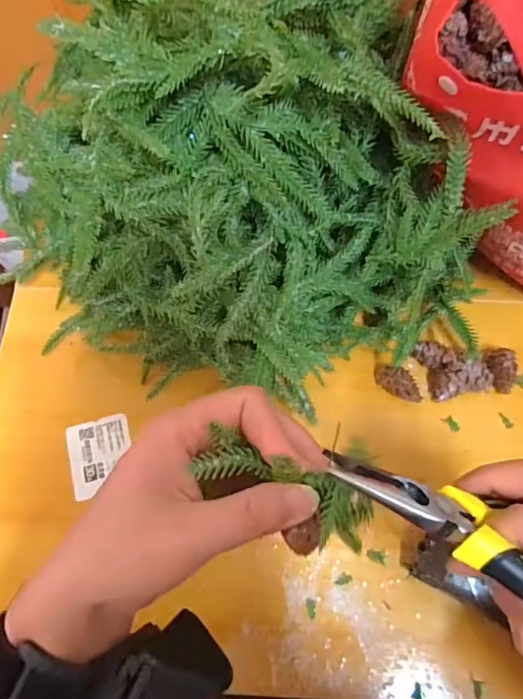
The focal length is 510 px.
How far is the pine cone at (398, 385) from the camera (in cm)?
39.9
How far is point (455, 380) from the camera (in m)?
0.382
